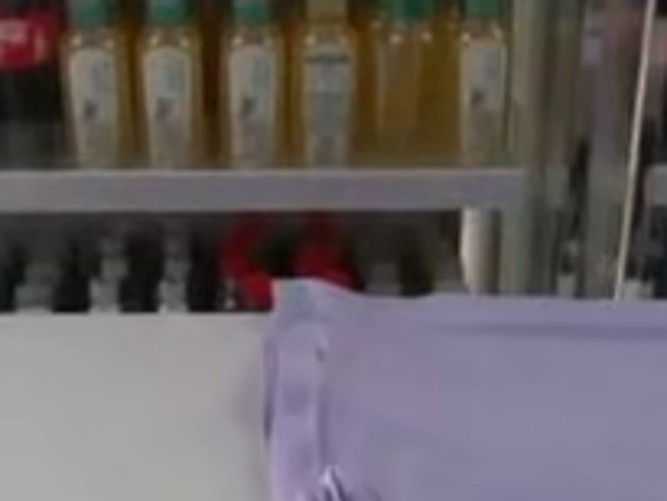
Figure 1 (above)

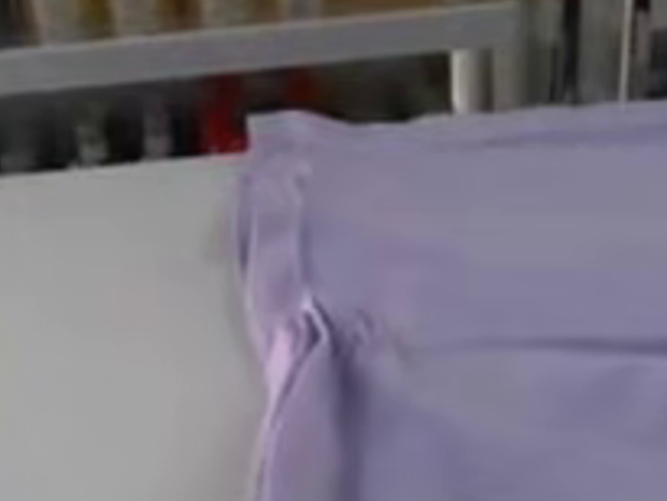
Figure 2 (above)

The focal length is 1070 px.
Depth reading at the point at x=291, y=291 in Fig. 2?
~34.4 centimetres
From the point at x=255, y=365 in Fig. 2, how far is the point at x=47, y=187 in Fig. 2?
~16.6 centimetres
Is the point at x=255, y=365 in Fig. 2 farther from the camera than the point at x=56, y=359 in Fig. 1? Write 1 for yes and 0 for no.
0
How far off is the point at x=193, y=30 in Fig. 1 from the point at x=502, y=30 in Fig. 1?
~28.8 centimetres
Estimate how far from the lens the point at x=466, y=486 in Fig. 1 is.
~37.2 centimetres
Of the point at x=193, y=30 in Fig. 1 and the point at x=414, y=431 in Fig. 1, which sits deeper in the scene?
The point at x=193, y=30 in Fig. 1
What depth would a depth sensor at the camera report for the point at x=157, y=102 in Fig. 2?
~120.1 centimetres
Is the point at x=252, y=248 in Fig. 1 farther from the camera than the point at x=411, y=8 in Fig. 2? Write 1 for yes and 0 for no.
1
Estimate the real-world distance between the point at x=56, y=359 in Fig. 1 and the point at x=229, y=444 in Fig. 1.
~10.2 centimetres
